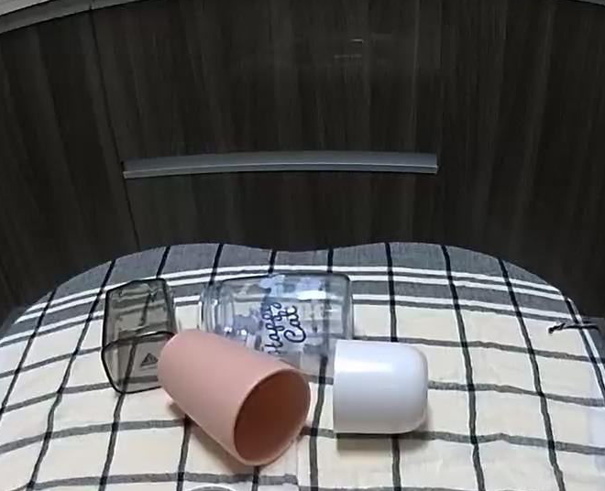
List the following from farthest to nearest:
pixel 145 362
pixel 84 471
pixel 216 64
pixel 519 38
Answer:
pixel 216 64 > pixel 519 38 > pixel 145 362 > pixel 84 471

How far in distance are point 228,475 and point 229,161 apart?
0.75 metres

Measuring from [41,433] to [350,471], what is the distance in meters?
0.26

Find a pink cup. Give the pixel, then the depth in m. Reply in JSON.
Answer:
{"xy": [232, 407], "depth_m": 0.350}

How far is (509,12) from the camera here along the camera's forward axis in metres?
0.84

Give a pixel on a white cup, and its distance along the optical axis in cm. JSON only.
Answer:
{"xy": [381, 386], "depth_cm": 36.9}

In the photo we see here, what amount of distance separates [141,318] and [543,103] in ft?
2.56

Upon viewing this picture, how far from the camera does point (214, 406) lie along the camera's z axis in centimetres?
36.2

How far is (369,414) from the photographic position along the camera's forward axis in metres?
0.37

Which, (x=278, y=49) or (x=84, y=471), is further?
(x=278, y=49)

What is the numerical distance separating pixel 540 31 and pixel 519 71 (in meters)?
0.08

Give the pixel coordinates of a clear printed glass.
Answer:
(282, 315)

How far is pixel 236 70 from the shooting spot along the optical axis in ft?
3.13

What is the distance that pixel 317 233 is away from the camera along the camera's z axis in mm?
1100

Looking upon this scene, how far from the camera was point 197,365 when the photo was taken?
0.39 metres

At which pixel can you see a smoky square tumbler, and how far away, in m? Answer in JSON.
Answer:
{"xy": [138, 338], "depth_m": 0.434}

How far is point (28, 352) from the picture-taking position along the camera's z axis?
20.15 inches

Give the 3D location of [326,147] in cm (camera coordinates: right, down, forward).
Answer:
(4.2, -18.0, 101.2)

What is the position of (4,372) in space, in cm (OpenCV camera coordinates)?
(-29.3, 11.0, 48.7)

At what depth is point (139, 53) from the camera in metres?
0.95

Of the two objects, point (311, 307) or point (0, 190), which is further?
point (0, 190)
